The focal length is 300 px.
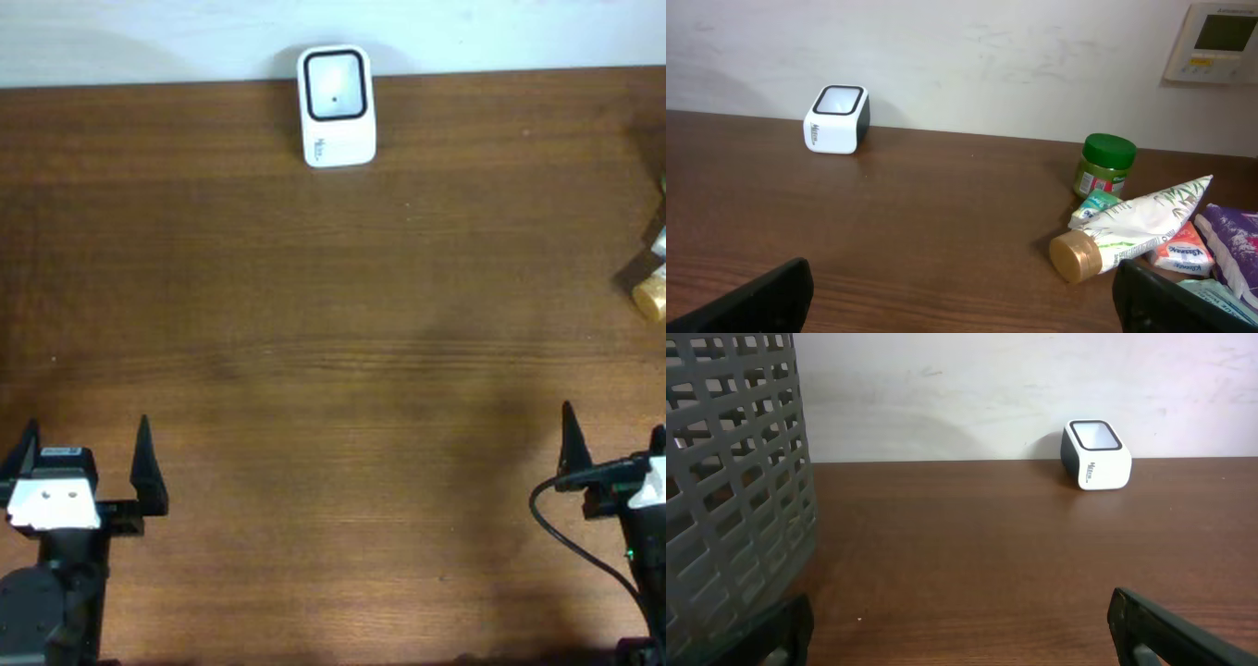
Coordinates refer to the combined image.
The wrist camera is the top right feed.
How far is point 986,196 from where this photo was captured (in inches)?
17.08

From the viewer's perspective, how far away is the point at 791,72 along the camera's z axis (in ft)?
1.963

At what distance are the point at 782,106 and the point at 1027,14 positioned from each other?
52.7 centimetres

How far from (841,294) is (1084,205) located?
29.4 centimetres

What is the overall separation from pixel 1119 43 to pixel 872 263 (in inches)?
21.07

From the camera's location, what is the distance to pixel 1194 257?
12.39 inches

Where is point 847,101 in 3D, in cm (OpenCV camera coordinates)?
(-20.0, -11.5, 53.3)

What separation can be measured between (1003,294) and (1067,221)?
15.2 cm

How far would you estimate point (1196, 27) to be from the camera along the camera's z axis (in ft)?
1.624

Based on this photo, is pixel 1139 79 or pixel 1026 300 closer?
pixel 1026 300

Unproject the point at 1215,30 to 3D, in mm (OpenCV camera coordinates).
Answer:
(425, -224, 495)

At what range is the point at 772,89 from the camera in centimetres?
61.9

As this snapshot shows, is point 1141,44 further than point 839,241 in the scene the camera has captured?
Yes

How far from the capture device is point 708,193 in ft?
1.336

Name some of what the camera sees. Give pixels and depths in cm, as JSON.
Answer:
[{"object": "wall panel", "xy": [1219, 41], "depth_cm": 50.2}, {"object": "green-lidded jar", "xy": [1106, 163], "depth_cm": 39.9}, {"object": "gold cap", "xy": [1075, 256], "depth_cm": 28.4}, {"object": "scanner", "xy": [837, 117], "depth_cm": 49.8}]

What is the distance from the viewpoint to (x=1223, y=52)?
510mm

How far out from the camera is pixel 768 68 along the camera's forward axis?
59.8cm
